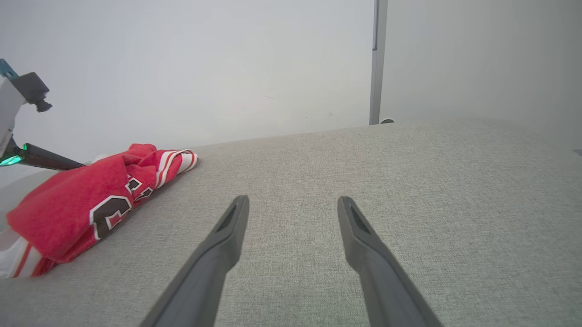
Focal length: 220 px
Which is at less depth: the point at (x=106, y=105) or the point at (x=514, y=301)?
The point at (x=514, y=301)

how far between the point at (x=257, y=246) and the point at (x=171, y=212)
About 125 mm

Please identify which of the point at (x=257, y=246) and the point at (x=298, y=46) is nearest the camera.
The point at (x=257, y=246)

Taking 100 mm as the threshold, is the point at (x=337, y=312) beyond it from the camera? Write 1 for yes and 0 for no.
1

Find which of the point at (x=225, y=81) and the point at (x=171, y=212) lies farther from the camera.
The point at (x=225, y=81)

